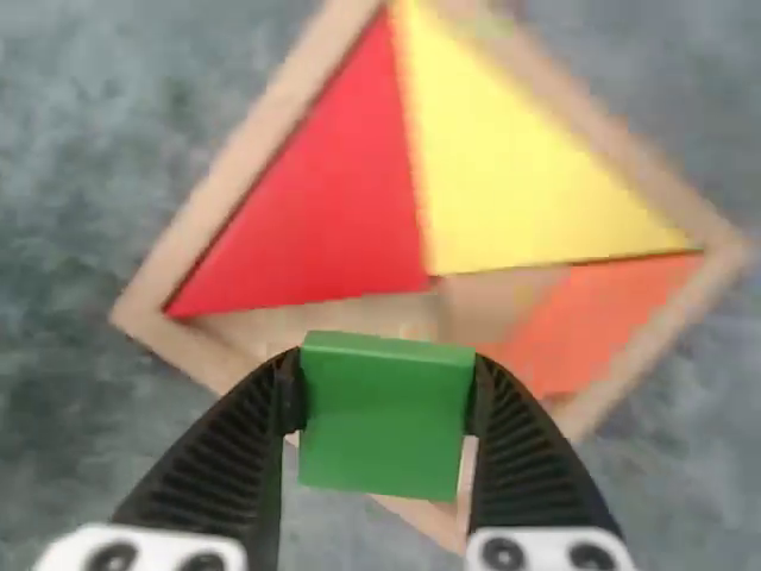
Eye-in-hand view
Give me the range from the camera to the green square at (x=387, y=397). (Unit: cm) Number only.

12.0

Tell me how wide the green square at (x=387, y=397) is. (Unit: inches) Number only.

1.4

